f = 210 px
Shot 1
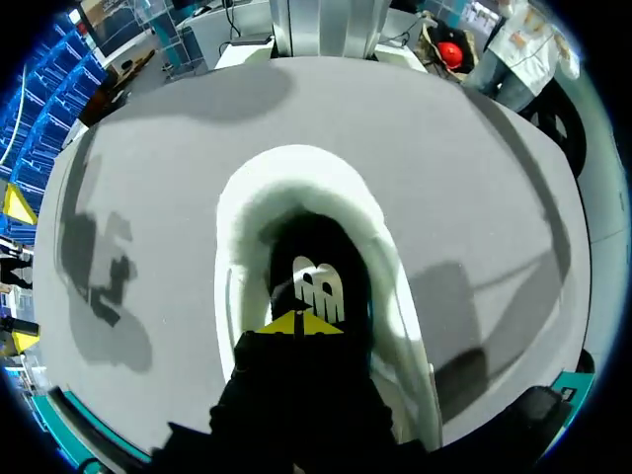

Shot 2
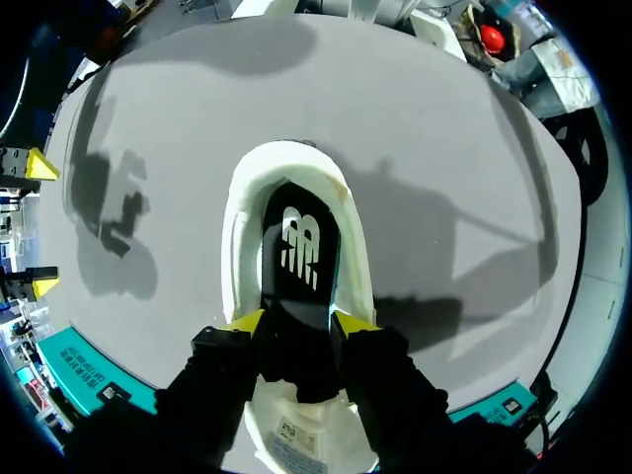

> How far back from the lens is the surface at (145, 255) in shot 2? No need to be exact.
It's 20 cm away.
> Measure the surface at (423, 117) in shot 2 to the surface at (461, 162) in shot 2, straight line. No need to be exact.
approx 7 cm
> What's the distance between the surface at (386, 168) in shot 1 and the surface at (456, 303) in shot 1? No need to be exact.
Estimated: 15 cm.
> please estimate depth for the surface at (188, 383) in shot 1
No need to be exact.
Depth: 14 cm.
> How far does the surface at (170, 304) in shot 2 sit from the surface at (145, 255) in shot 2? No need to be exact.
Close to 7 cm.
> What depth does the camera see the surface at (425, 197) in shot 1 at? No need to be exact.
17 cm, roughly.
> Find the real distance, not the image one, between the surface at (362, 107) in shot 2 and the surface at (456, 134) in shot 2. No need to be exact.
Roughly 12 cm.
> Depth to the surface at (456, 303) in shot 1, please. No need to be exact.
It's about 15 cm away.
